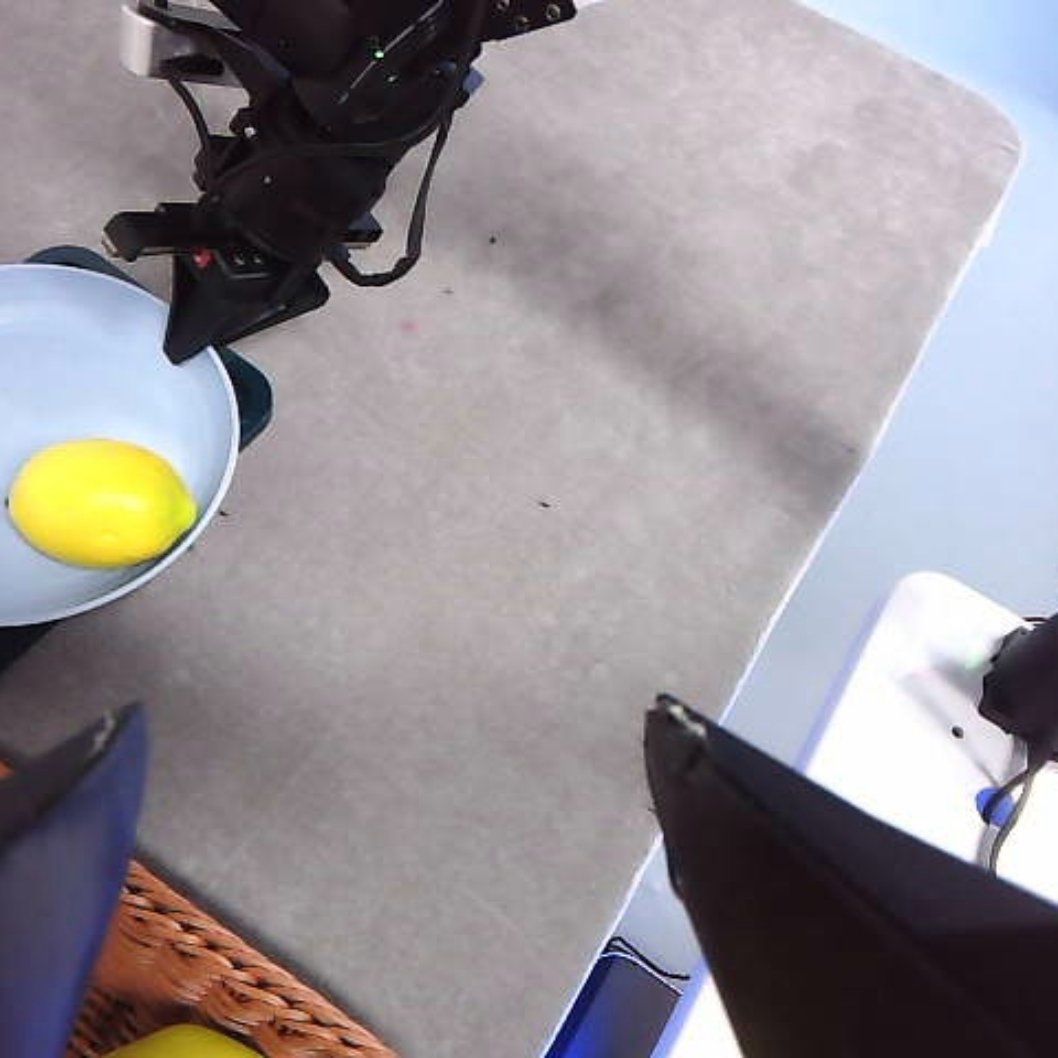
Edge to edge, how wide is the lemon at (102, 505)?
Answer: Roughly 5.7 centimetres.
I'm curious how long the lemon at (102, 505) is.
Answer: I'd put the lemon at (102, 505) at 8.0 centimetres.
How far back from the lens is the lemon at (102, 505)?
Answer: It's roughly 43.3 centimetres from the lens.
